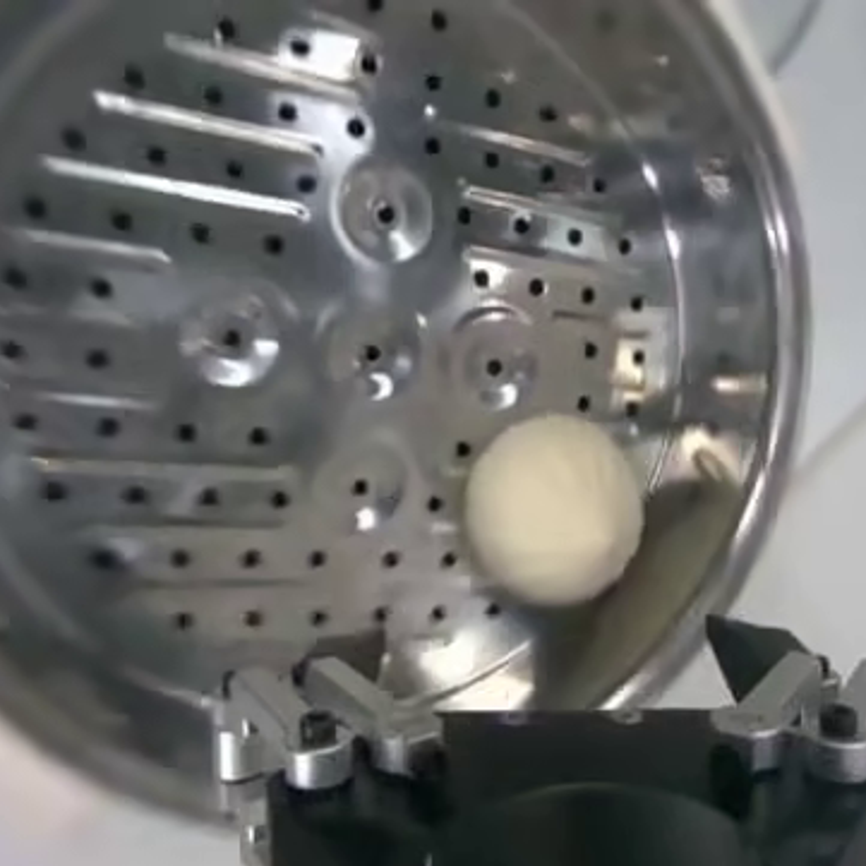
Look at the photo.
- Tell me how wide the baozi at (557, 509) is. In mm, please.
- I'd put it at 69mm.
